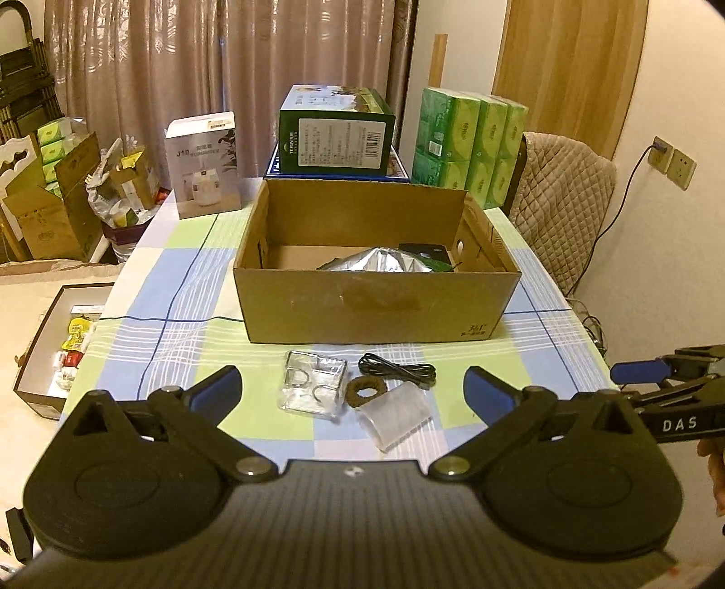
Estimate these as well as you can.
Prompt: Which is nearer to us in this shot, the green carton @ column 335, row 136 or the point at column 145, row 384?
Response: the point at column 145, row 384

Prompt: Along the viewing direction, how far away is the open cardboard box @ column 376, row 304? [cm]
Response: 37.6 cm

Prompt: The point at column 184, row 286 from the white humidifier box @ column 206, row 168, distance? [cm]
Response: 22.6 cm

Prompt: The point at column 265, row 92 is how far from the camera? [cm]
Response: 116.7 cm

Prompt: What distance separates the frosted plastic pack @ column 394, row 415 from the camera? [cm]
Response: 35.4 cm

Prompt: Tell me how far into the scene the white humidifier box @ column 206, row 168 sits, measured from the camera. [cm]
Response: 54.7 cm

